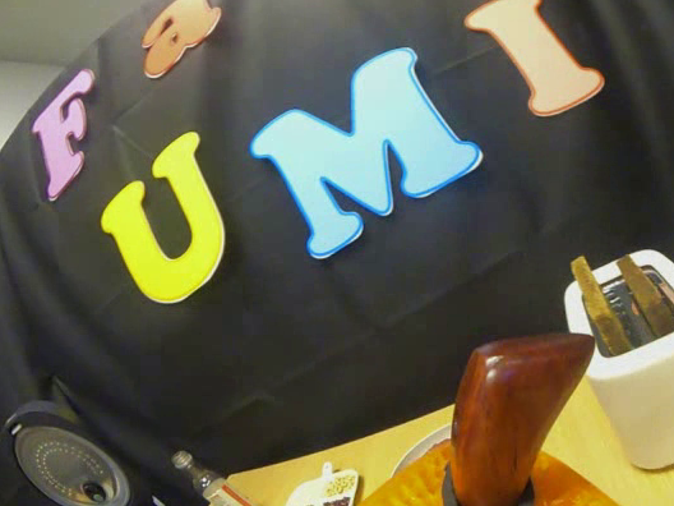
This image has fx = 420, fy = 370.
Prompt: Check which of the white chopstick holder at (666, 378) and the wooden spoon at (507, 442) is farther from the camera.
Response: the white chopstick holder

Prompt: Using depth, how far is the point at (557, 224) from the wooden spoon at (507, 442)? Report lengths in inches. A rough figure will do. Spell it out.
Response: twenty-six inches

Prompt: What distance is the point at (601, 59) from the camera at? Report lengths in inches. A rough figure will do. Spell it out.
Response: twenty-two inches

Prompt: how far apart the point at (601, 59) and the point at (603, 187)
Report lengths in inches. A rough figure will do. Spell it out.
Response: eleven inches

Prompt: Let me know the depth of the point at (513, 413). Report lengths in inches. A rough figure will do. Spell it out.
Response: three inches

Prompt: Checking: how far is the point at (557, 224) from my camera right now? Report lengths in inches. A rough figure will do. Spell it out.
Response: twenty-five inches

